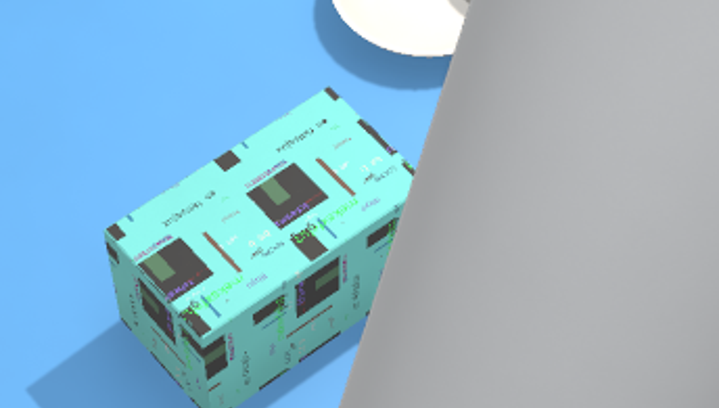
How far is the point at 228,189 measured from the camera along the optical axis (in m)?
0.77

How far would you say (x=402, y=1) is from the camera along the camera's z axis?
2.995 ft

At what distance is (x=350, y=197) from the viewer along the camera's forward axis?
30.09 inches

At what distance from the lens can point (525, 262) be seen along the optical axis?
325 millimetres

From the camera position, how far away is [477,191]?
32.9 cm

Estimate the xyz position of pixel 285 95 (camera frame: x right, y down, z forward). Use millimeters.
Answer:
(-35, -51, 884)

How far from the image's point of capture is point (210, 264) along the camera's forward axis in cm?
74.5

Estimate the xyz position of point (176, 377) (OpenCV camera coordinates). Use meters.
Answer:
(-0.077, 0.073, 0.788)

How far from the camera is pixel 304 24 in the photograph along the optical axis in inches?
35.81

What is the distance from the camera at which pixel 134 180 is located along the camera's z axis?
0.85 metres

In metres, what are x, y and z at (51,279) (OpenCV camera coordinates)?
(-0.137, 0.033, 0.824)

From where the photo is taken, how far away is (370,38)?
88.0cm
